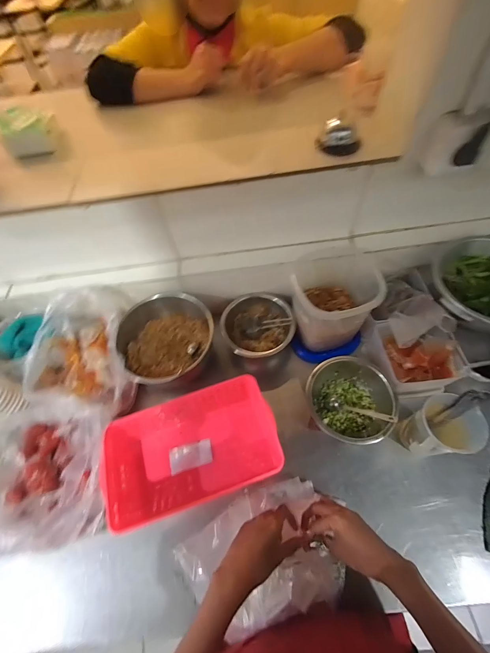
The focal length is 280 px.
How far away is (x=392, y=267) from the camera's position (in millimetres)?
666

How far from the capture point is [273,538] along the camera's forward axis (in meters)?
0.380

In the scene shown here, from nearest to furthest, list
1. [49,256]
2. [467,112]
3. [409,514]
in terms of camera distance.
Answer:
[467,112]
[409,514]
[49,256]

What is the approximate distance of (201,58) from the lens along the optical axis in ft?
2.135

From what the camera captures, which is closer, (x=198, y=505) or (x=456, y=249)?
(x=198, y=505)

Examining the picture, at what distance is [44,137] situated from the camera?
0.599 meters

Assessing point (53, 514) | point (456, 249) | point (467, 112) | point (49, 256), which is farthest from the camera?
point (49, 256)

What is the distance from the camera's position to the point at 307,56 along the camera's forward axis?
26.72 inches

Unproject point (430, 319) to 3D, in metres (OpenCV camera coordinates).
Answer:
(0.364, -0.013, 0.546)

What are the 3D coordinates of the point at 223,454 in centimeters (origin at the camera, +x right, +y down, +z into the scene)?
(-4.3, 25.5, 55.2)

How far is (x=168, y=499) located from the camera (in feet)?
1.713

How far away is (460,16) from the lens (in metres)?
0.358

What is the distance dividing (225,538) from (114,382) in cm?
34.9

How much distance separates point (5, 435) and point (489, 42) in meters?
0.971

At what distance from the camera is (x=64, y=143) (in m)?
0.627

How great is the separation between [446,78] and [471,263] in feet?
1.167

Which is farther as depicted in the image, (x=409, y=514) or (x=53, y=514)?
(x=409, y=514)

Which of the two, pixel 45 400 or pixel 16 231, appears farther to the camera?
pixel 16 231

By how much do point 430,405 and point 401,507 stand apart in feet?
0.661

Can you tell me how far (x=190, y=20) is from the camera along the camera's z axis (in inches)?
28.40

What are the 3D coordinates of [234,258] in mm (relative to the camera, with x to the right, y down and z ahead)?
(-25, -163, 673)

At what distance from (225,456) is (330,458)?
215mm

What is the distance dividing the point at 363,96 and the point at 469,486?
822 millimetres
